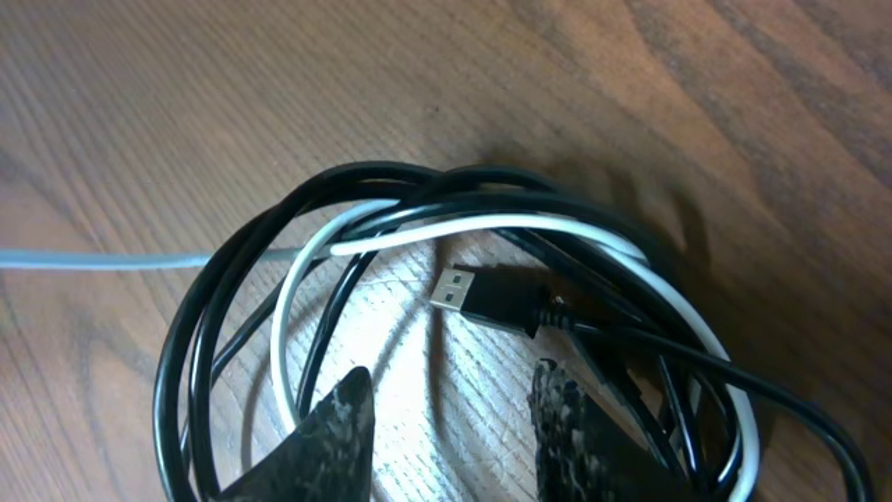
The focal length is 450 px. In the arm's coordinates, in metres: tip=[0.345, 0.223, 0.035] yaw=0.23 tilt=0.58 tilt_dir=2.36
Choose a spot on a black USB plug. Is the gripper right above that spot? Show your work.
Black USB plug: pixel (499, 299)
Going straight down, the gripper lands at: (491, 371)
Offset right in the picture ≈ 0.005 m
Offset up in the picture ≈ 0.022 m
Picture right, in the arm's axes = (cos(yaw), sin(yaw)) = (cos(0.23), sin(0.23)) = (0.974, 0.228)
Picture up, in the arm's axes = (-sin(yaw), cos(yaw)) = (-0.228, 0.974)
Move = offset right · picture right + offset up · picture up = 0.005 · (0.974, 0.228) + 0.022 · (-0.228, 0.974) = (0.000, 0.023) m
New position = tip + move = (0.345, 0.223) + (0.000, 0.023) = (0.345, 0.246) m
Length of the move = √(0.000² + 0.023²) = 0.023 m
Lined up (within 0.02 m)? 0.023 ≥ 0.02, so no
